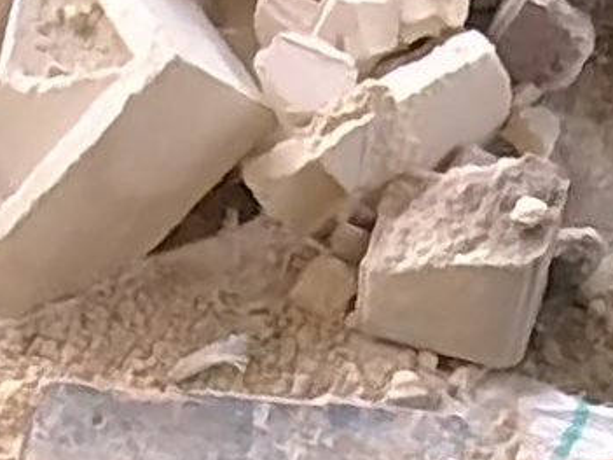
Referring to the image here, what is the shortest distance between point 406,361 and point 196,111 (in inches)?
7.66

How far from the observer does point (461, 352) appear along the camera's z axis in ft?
2.295

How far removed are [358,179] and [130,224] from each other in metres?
0.146

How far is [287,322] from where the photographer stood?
742 mm

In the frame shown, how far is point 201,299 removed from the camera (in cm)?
75.5

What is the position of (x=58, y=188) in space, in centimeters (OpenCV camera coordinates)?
(-14.0, -2.4, 69.4)

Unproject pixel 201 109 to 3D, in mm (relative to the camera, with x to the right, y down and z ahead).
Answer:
(-60, -71, 703)

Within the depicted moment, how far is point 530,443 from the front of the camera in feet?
2.233

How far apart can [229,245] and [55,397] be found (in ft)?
0.531

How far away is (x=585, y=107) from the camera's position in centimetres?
79.2

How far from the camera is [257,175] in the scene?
0.709 metres

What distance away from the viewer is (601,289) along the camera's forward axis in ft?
2.395

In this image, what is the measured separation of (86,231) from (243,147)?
0.351 feet

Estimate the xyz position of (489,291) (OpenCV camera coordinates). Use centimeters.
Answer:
(10.6, 3.5, 66.6)

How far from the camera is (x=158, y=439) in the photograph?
65.5cm

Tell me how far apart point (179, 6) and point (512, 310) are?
28.5cm

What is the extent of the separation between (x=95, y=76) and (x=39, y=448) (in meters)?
0.213

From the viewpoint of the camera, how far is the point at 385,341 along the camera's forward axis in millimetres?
720
